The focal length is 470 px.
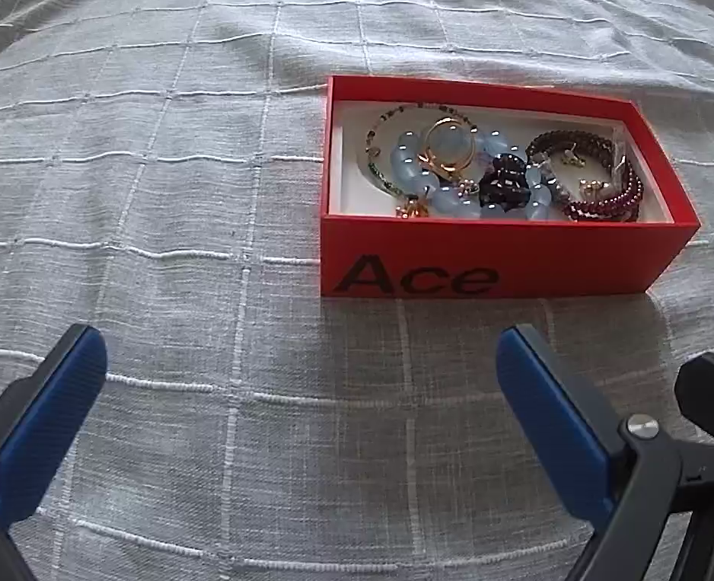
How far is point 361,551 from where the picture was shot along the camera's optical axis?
159 millimetres

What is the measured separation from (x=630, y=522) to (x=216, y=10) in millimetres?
441

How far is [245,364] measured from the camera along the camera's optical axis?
19.5 centimetres

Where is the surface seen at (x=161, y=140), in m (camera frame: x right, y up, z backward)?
(-0.123, 0.092, -0.265)

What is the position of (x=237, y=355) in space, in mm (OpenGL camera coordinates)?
(-50, -29, -196)

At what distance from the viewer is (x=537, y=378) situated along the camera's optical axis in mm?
94

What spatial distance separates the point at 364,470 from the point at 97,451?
0.11 m

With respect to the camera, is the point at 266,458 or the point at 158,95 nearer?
the point at 266,458

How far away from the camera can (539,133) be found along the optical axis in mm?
221

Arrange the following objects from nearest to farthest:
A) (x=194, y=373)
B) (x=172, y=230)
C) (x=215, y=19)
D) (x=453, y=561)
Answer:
(x=453, y=561) → (x=194, y=373) → (x=172, y=230) → (x=215, y=19)

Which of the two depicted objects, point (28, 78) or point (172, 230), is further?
point (28, 78)

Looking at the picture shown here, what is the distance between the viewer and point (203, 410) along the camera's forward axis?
0.18 meters

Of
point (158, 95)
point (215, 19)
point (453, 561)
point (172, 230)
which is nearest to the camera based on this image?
point (453, 561)

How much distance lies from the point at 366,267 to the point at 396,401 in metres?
0.06

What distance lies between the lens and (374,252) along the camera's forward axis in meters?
0.18

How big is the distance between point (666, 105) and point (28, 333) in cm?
45.8

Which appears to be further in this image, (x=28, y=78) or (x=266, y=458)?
(x=28, y=78)

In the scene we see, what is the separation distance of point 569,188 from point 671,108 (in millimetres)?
200

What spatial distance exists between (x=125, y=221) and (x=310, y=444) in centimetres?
15.2

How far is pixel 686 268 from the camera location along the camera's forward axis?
228mm

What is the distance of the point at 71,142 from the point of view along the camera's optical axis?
0.859 feet

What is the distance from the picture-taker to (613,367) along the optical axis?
20.0cm

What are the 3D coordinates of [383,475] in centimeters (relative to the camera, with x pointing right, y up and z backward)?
(1.2, -7.4, -17.7)
